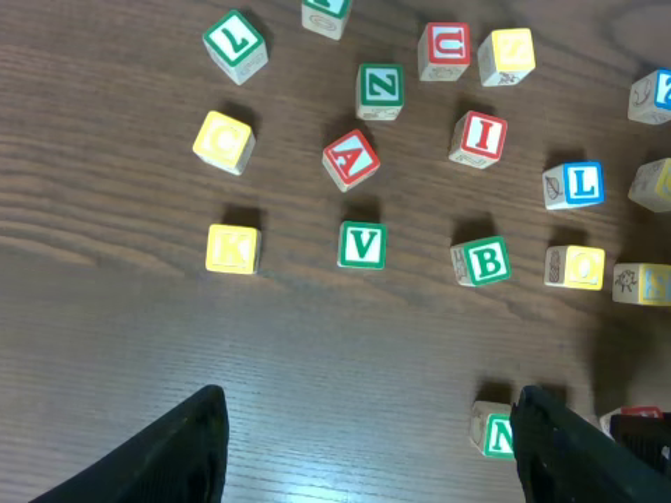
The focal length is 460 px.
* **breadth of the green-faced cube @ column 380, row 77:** 3 centimetres
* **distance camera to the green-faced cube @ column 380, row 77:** 31 centimetres
